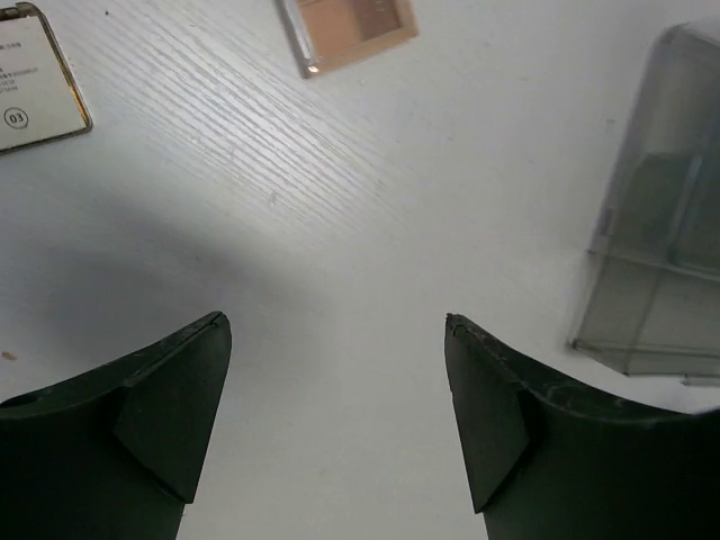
- Depth reading at the gold-rimmed white case at (35, 80)?
- 18.5cm
- Which has the larger depth value, the surface at (585, 207) or the surface at (406, 119)?
- The surface at (585, 207)
- Find the distance between the surface at (518, 187) and the camera.
- 31.0cm
- Say the depth of the tan palette at (348, 28).
- 23.4cm
- What is the depth value of the surface at (55, 501)?
- 6.6cm
- Work out which of the surface at (682, 75) and the surface at (531, 474) is closer to the camera.
- The surface at (531, 474)
